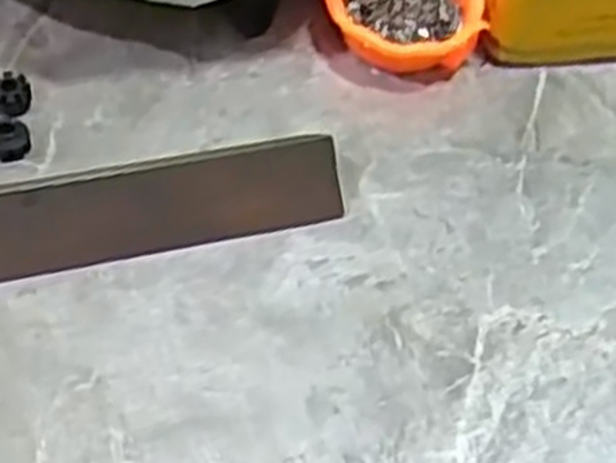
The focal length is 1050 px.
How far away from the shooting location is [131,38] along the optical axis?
540 millimetres

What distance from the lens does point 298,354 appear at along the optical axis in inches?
16.78

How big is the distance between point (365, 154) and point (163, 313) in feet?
0.432

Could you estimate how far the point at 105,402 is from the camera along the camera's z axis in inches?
15.79

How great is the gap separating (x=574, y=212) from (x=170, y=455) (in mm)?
224

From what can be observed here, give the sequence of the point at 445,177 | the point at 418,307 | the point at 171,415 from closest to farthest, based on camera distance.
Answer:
the point at 171,415
the point at 418,307
the point at 445,177

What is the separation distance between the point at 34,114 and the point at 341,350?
0.187 meters

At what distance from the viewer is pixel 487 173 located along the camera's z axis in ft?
1.648

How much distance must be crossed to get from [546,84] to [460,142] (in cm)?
6.8

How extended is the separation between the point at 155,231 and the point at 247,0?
148mm

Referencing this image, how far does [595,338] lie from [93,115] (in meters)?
0.248

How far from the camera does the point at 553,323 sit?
1.479 ft

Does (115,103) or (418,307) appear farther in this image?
(115,103)

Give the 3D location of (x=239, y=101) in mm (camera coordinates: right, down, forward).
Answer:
(-33, -63, 512)

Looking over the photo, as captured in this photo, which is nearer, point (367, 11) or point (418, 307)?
point (418, 307)

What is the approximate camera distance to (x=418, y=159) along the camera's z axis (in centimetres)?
50.2

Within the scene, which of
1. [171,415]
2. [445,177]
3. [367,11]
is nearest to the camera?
[171,415]

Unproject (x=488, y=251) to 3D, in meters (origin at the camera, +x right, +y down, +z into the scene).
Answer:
(0.080, 0.009, 0.471)

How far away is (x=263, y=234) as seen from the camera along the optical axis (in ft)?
1.498

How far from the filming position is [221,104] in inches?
20.05

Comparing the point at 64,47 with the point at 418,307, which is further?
the point at 64,47

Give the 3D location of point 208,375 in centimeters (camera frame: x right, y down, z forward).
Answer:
(-3.9, 5.7, 41.2)

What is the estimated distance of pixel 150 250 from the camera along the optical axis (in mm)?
446
